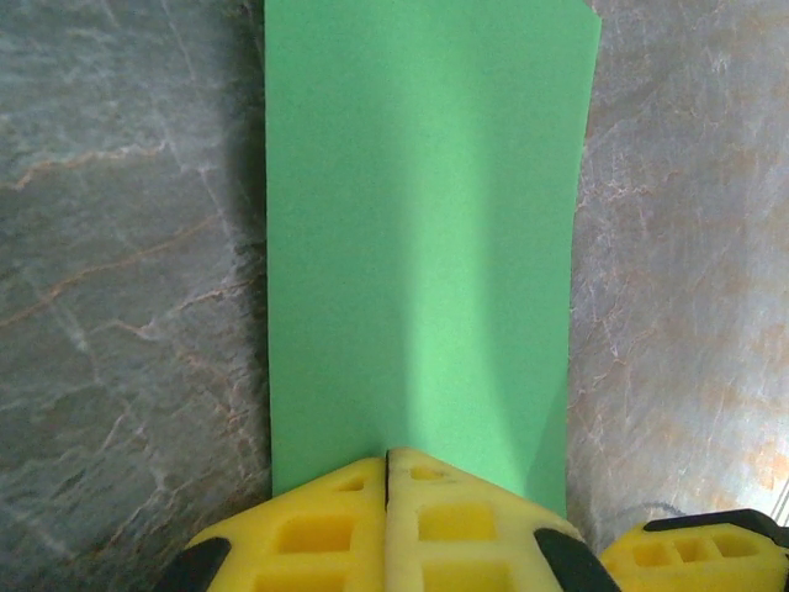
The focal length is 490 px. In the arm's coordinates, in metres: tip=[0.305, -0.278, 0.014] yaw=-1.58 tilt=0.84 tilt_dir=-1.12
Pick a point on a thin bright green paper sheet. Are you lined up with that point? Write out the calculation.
Thin bright green paper sheet: at (425, 120)
Going straight down, the gripper lands at: (384, 472)
Error right in the picture ≈ 0.010 m
Error up in the picture ≈ 0.069 m
Picture right, in the arm's axes = (cos(yaw), sin(yaw)) = (cos(-1.58), sin(-1.58)) = (-0.009, -1.000)
Picture up, in the arm's axes = (-sin(yaw), cos(yaw)) = (1.000, -0.009)
Move = error right · picture right + error up · picture up = 0.010 · (-0.009, -1.000) + 0.069 · (1.000, -0.009) = (0.069, -0.011) m
Target = tip + move = (0.305, -0.278) + (0.069, -0.011) = (0.374, -0.289) m
Distance to move = √(0.069² + (-0.011)²) = 0.070 m
Lined up (within 0.02 m)? 0.070 ≥ 0.02, so no
